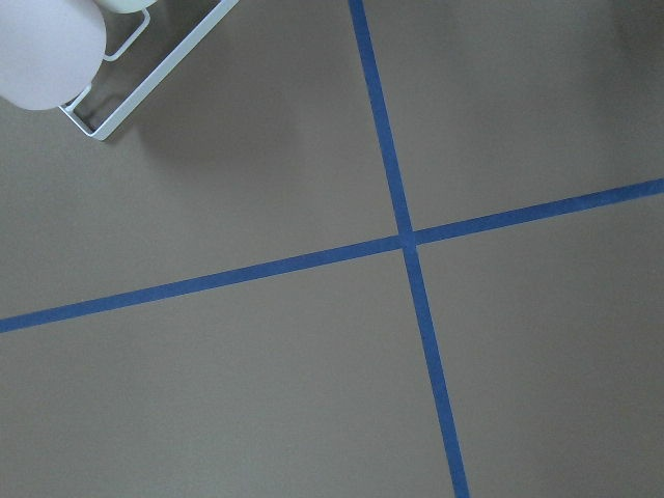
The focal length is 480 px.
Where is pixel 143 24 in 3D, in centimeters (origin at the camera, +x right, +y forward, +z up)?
(-13.8, 35.3, 16.7)

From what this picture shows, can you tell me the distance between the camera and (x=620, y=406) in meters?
0.327

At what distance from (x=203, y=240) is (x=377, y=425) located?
182 millimetres

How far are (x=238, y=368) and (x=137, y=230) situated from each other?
0.126m

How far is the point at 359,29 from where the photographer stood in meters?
0.342

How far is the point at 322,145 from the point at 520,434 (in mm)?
244

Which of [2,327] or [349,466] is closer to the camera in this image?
[349,466]

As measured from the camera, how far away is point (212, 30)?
352 millimetres

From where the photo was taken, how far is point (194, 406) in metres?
0.354

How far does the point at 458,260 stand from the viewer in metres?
0.337

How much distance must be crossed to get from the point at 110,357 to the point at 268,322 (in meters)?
0.123

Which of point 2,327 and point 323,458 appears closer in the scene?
point 323,458

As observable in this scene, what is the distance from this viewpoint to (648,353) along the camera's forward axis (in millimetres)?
325

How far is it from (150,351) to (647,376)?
349 millimetres

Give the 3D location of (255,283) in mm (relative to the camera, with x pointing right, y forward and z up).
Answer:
(-56, 349, -23)

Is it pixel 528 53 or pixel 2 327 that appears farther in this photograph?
pixel 2 327

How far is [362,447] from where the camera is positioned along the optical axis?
343mm

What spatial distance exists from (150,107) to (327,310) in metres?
0.198

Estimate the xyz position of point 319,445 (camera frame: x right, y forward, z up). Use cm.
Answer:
(-1.0, 34.6, -13.9)

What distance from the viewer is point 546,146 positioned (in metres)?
0.331

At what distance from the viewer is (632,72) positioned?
0.326 meters
